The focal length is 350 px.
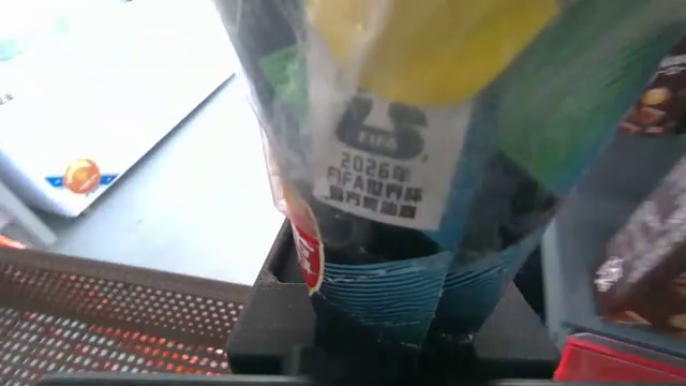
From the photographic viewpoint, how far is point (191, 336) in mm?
357

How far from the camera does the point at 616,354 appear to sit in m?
0.232

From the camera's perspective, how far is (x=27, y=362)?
351mm

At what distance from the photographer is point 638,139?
1.288 ft

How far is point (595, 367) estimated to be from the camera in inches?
9.31

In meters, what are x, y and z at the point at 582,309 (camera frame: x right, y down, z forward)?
(0.177, 0.082, 0.256)

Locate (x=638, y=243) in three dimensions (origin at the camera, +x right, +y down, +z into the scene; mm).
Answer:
(195, 30, 228)

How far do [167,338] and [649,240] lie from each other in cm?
41.9

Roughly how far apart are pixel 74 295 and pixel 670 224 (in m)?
0.497

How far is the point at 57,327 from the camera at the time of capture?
0.375 metres

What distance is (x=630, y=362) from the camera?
0.749 ft

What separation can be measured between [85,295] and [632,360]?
46.9 cm

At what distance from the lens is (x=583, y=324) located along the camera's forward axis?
0.808 ft

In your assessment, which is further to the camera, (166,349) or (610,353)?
(166,349)

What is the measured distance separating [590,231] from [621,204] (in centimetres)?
5.7

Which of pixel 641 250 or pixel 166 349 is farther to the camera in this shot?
pixel 166 349

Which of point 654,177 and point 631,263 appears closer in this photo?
point 631,263
